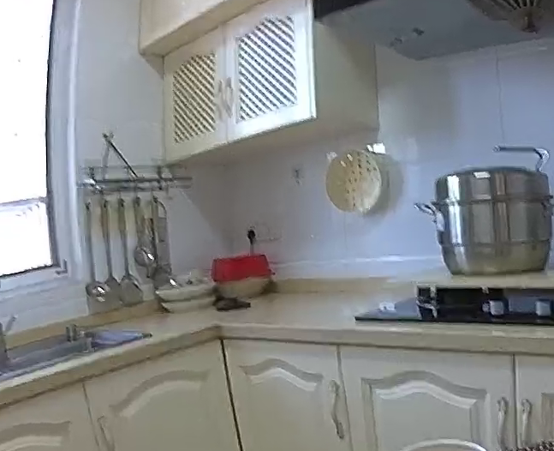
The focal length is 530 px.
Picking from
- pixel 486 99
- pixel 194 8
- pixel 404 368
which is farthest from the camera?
pixel 194 8

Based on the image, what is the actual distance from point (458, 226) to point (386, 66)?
2.104 ft

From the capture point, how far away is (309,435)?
1.086 m

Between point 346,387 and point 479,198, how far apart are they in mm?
456

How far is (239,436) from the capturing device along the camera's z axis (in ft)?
4.106

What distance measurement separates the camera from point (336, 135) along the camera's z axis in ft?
5.019

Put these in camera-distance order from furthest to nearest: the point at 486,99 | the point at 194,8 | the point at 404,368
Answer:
1. the point at 194,8
2. the point at 486,99
3. the point at 404,368

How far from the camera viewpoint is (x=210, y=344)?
122.9cm

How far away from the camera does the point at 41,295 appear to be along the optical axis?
4.798 feet

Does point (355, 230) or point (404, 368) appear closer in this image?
point (404, 368)

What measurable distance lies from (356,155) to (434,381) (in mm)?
768

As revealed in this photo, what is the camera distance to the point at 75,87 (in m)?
1.540

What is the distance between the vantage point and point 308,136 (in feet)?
4.989

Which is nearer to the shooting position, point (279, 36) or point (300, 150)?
point (279, 36)

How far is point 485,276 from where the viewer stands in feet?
3.171

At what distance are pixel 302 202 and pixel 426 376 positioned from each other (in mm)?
869

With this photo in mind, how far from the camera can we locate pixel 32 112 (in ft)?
4.837

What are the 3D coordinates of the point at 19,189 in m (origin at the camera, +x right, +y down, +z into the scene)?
(-0.776, -0.141, 1.438)

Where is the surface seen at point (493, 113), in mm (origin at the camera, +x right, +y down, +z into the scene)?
(529, -301, 1244)

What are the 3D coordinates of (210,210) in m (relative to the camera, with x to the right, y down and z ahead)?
(-0.239, -0.058, 1.874)

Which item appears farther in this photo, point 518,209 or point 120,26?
point 120,26

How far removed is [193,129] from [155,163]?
19.7cm

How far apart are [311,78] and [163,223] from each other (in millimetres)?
721
